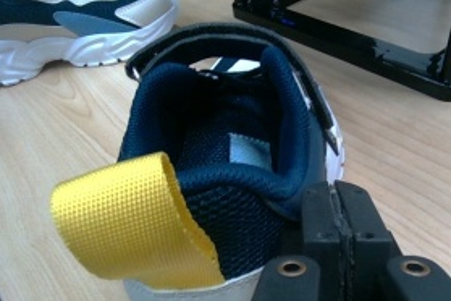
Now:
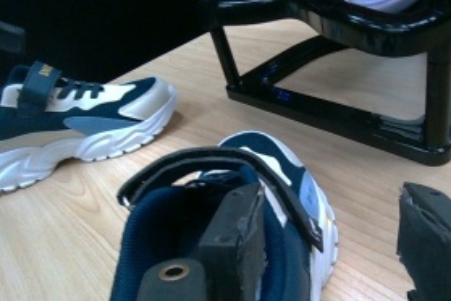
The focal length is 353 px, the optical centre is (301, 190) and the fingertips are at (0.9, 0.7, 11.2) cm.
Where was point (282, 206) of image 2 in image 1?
[304, 95]
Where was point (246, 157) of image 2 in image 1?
[271, 39]
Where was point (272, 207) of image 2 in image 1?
[299, 89]
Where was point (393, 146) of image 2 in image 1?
[407, 77]
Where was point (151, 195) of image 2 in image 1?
[164, 66]
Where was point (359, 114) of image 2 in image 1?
[374, 42]
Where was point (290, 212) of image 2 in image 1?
[312, 102]
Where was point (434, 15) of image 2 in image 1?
out of view
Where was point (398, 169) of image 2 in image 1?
[410, 101]
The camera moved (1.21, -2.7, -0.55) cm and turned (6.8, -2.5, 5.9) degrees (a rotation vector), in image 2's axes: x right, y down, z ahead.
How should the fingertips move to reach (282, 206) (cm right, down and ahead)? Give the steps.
Same point in image 1: (304, 95)
Lens distortion: small
Corrected for the turn = (304, 95) rotated by (-6.8, 2.5, -5.9) degrees = (312, 138)
Shift in y = 138 - 206 = -68 px
Pixels from centre = 138 - 190 = -52 px
Depth = (focal length * move down - pixels from centre * move ahead) / shift = (353 * (-2.7) - (-52) * (-0.55)) / (-68) = (-953.1 - 28.6) / (-68) = -981.7 / (-68) = 14.4 cm
Right of the camera = (x - centre x) * depth / focal length = (282 - 301) * 14.4 / 353 = -0.8 cm
Down from the camera = (y - centre y) * depth / focal length = (206 - 190) * 14.4 / 353 = 0.7 cm
Offset = (right, down, depth) - fingertips = (-0.8, 0.7, 14.4) - (0.9, 0.7, 11.2) = (-1.7, 0.0, 3.2) cm
Would the fingertips close on that exact spot? no
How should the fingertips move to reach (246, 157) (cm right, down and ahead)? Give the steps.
Same point in image 1: (271, 39)
Lens distortion: small
Corrected for the turn = (271, 39) rotated by (-6.8, 2.5, -5.9) degrees = (275, 90)
Shift in y = 90 - 157 = -67 px
Pixels from centre = 90 - 190 = -100 px
Depth = (focal length * move down - pixels from centre * move ahead) / shift = (353 * (-2.7) - (-100) * (-0.55)) / (-67) = (-953.1 - 55) / (-67) = -1008.1 / (-67) = 15.0 cm
Right of the camera = (x - centre x) * depth / focal length = (246 - 301) * 15.0 / 353 = -2.3 cm
Down from the camera = (y - centre y) * depth / focal length = (157 - 190) * 15.0 / 353 = -1.4 cm
Offset = (right, down, depth) - fingertips = (-2.3, -1.4, 15.0) - (0.9, 0.7, 11.2) = (-3.2, -2.1, 3.8) cm
Would the fingertips close on that exact spot? no
